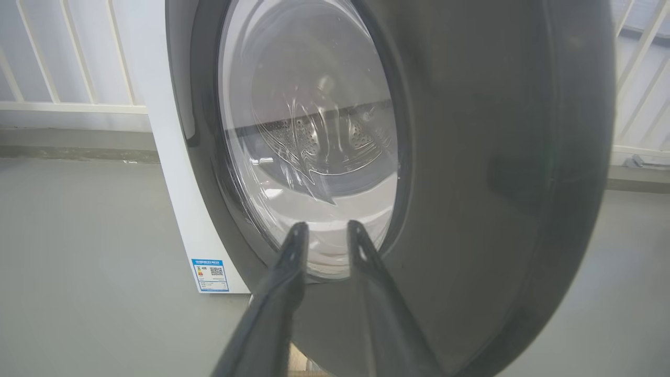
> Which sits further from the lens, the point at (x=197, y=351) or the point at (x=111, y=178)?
the point at (x=111, y=178)
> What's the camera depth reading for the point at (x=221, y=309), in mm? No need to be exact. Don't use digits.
five hundred ninety-nine millimetres
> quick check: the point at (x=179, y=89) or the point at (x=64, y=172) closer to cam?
the point at (x=179, y=89)
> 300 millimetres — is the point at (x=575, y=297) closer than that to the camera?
no
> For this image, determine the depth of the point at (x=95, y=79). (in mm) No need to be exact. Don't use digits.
one thousand seventy-one millimetres
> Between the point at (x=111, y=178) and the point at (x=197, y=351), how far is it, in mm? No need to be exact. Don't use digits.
eight hundred ninety-four millimetres
